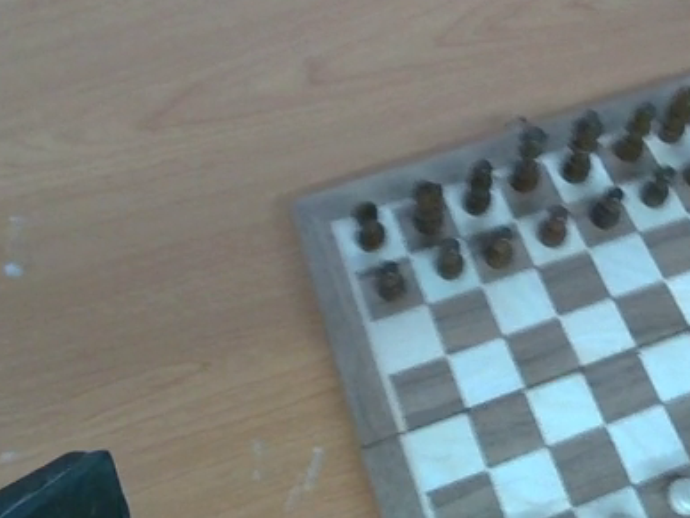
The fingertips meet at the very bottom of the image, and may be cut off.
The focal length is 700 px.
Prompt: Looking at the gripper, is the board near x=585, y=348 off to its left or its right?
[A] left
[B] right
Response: [B]

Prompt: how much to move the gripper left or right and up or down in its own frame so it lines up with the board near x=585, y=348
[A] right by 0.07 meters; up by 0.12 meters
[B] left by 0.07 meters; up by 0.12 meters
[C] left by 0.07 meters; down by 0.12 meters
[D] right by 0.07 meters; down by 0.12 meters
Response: [D]

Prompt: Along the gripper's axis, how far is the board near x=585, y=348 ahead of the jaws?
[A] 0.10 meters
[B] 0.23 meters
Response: [B]

